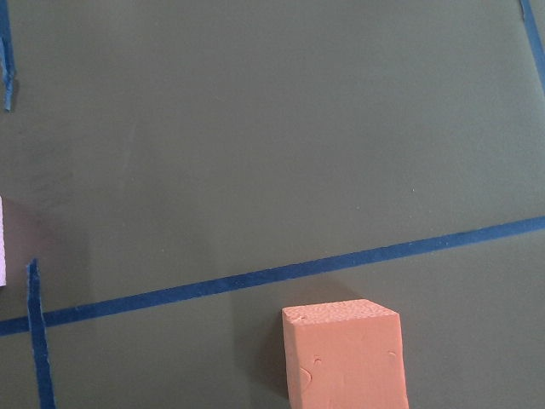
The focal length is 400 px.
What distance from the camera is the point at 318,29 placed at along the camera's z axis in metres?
0.296

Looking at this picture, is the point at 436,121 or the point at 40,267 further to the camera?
the point at 436,121

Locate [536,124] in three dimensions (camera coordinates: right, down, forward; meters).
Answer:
(0.202, -0.062, 0.300)

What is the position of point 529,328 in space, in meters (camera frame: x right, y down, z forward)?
(0.184, 0.088, 0.282)

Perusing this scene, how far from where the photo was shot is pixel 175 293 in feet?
0.876

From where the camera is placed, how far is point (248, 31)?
29.1 centimetres

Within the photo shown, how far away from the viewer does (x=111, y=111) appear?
0.910ft

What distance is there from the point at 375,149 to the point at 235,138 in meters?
0.102

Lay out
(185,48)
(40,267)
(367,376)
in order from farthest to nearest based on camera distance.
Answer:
(185,48) > (40,267) > (367,376)

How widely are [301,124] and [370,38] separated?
8.6 centimetres

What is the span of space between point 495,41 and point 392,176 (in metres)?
0.138

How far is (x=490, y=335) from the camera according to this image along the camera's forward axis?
0.279 meters

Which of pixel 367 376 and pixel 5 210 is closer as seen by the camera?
pixel 367 376

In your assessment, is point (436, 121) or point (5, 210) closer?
point (5, 210)

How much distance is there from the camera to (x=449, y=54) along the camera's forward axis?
30.1cm

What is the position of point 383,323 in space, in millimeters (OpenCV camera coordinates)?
(60, 63, 214)

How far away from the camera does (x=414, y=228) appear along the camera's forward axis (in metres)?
0.284

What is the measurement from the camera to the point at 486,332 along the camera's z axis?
11.00 inches

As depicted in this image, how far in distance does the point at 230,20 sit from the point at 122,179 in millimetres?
140

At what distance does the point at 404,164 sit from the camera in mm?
289

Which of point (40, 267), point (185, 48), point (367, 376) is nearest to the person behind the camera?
point (367, 376)

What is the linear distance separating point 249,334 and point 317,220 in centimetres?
9.1

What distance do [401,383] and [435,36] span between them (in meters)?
0.249
